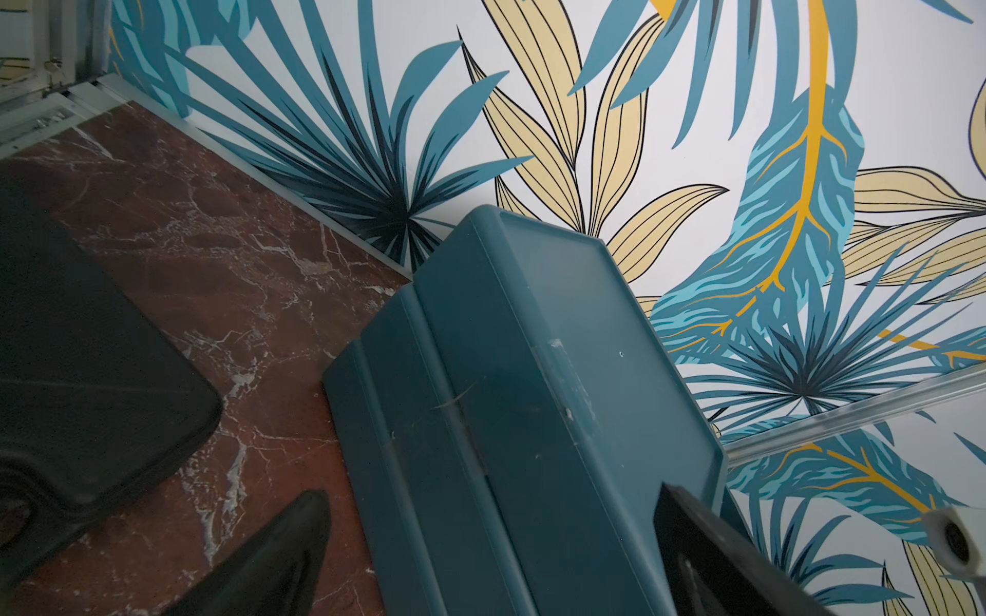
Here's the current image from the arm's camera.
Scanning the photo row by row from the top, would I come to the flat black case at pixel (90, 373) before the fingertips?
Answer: Yes.
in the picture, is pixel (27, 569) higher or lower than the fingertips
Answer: Pixel (27, 569) is lower in the picture.
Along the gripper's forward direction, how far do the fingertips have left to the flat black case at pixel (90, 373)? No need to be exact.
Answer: Along the tool axis, the flat black case at pixel (90, 373) sits beyond the tool tip by 76 millimeters.
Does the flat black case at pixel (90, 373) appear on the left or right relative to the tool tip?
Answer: From the hand's current position, the flat black case at pixel (90, 373) is to the left.
